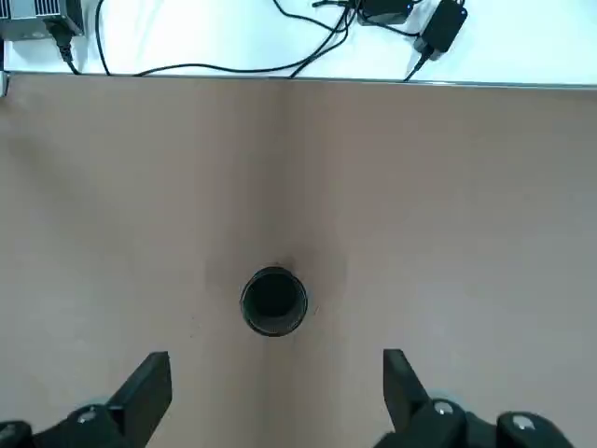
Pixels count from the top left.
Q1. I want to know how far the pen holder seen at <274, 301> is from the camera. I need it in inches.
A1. Roughly 21.8 inches.

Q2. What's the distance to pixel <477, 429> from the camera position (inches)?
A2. Maybe 3.7 inches.

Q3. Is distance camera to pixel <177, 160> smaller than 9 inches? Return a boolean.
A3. false

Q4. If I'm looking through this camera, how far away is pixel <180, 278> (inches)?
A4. Roughly 22.5 inches.

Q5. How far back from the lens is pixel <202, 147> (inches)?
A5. Looks like 22.9 inches.

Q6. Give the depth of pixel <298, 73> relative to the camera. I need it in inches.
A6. About 23.6 inches.

